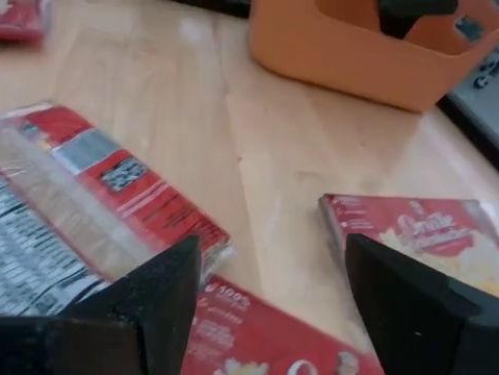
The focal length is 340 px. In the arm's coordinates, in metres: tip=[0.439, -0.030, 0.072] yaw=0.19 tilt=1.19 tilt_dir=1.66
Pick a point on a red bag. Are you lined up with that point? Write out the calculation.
Red bag: at (248, 333)
Where the gripper would land if lowered straight down: (228, 328)
Offset right in the image ≈ 0.009 m
Offset up in the image ≈ -0.001 m
Image right, in the arm's axes = (cos(yaw), sin(yaw)) = (cos(0.19), sin(0.19)) = (0.982, 0.189)
Image up, in the arm's axes = (-sin(yaw), cos(yaw)) = (-0.189, 0.982)
Move = offset right × image right + offset up × image up = 0.009 × (0.982, 0.189) + (-0.001) × (-0.189, 0.982) = (0.009, 0.001) m
New position = tip + move = (0.439, -0.030) + (0.009, 0.001) = (0.448, -0.029) m
Length of the move = √(0.009² + 0.001²) = 0.009 m
Lined up (within 0.02 m)? 0.009 < 0.02, so yes
